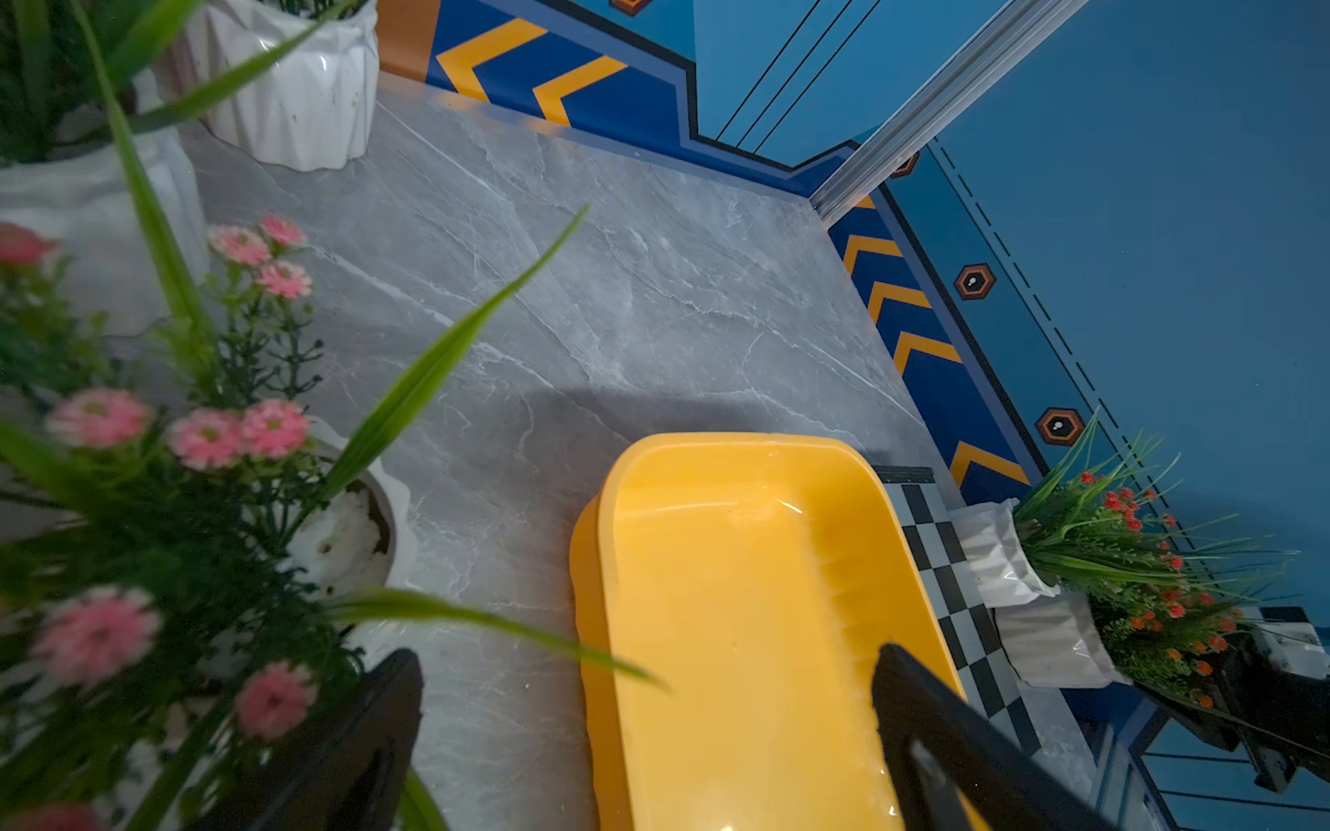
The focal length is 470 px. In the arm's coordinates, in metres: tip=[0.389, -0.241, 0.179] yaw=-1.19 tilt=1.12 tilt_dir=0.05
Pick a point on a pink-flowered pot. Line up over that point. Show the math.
Pink-flowered pot: at (392, 504)
Going straight down, the gripper lands at: (451, 695)
Offset right in the image ≈ -0.050 m
Offset up in the image ≈ 0.050 m
Image right, in the arm's axes = (cos(yaw), sin(yaw)) = (cos(-1.19), sin(-1.19)) = (0.372, -0.928)
Image up, in the arm's axes = (-sin(yaw), cos(yaw)) = (0.928, 0.372)
Move = offset right × image right + offset up × image up = -0.050 × (0.372, -0.928) + 0.050 × (0.928, 0.372) = (0.028, 0.065) m
Goal = tip + move = (0.389, -0.241) + (0.028, 0.065) = (0.417, -0.176) m
Length of the move = √(0.028² + 0.065²) = 0.071 m
Lined up before the move (within 0.02 m)? 0.071 ≥ 0.02, so no
